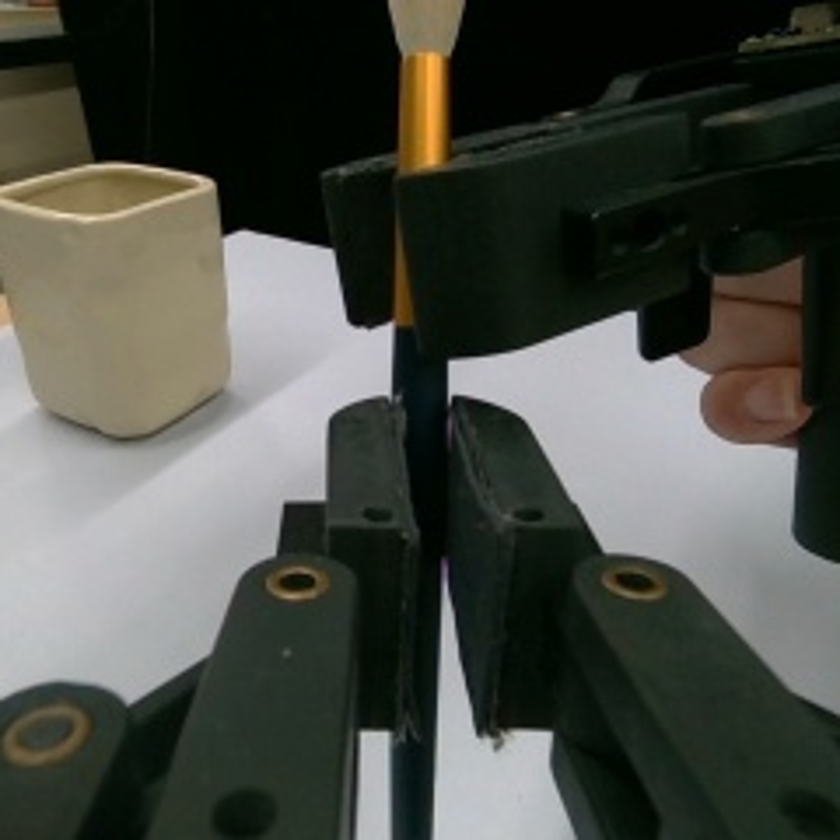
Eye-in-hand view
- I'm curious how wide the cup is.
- About 3.8 inches.
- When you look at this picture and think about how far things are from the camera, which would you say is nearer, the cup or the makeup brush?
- The makeup brush.
